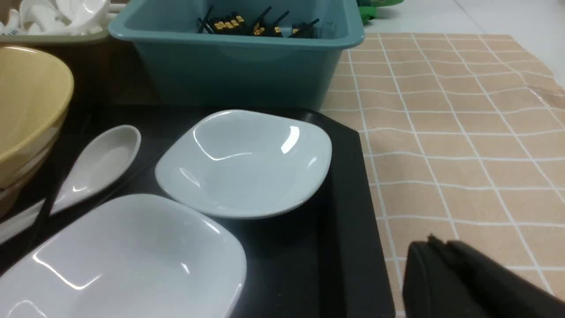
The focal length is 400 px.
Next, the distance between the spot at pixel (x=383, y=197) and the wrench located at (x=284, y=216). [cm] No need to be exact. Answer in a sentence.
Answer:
This image doesn't seem to have a wrench in it.
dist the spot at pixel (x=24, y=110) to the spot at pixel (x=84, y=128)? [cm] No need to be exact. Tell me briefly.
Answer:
approx 8 cm
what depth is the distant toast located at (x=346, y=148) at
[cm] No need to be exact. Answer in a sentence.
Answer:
I'd need a view that shows the distant toast, and this one doesn't.
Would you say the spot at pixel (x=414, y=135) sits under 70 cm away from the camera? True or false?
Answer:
True
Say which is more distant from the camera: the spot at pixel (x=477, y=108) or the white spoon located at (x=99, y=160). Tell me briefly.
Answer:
the spot at pixel (x=477, y=108)
